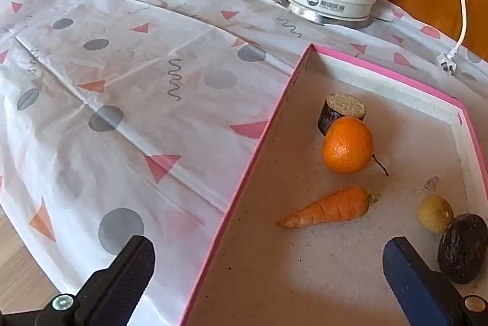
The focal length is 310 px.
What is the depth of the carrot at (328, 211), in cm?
19.7
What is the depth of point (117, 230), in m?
0.167
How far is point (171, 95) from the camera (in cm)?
25.8
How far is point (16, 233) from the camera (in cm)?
17.6
